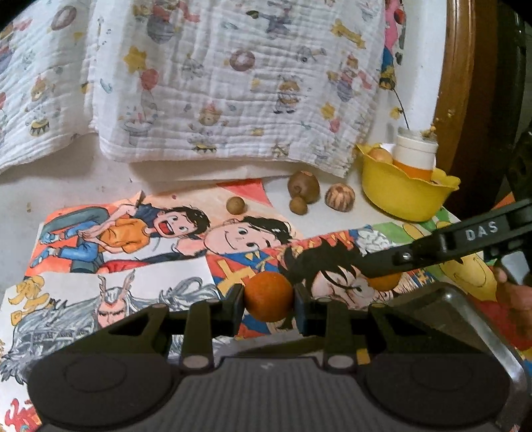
Input: Printed on a clear overhead transparency and flipped over, which side of the white-and-orange cup @ (416,156) would the small orange fruit @ (268,292) show up on, right or left?
Output: Right
Input: Suppose the white-and-orange cup @ (416,156) gets towed away from the small orange fruit @ (268,292). Which side of the white-and-orange cup @ (416,156) is at the front, left or right?
Output: Right
Input: With y growing downward, would a filter keeping objects whose y is smaller than the y of the white-and-orange cup @ (416,156) keep the small orange fruit @ (268,292)?
Output: No
Input: From which side should air be blown at the yellow bowl @ (406,196) to move it away from the photo's middle, left or right?
Output: Left
